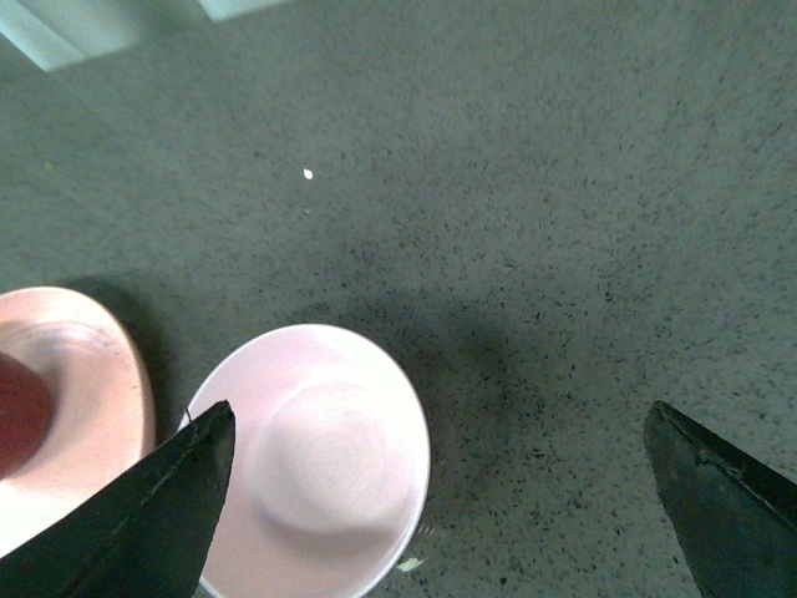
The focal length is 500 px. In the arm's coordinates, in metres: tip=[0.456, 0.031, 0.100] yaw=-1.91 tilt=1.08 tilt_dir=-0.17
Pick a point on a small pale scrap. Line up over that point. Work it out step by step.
Small pale scrap: pixel (411, 563)
Spot straight below the gripper: (509, 512)
Gap right in the image ≈ -0.045 m
Gap up in the image ≈ -0.020 m
Image right, in the arm's axes = (cos(yaw), sin(yaw)) = (cos(-1.91), sin(-1.91)) = (-0.333, -0.943)
Image up, in the arm's axes = (-sin(yaw), cos(yaw)) = (0.943, -0.333)
Move = gap right × image right + gap up × image up = -0.045 × (-0.333, -0.943) + (-0.020) × (0.943, -0.333) = (-0.004, 0.049) m
Goal = tip + move = (0.456, 0.031) + (-0.004, 0.049) = (0.452, 0.080) m
Length of the move = √((-0.004)² + 0.049²) = 0.049 m
Already lined up (within 0.02 m)? 0.049 ≥ 0.02, so no
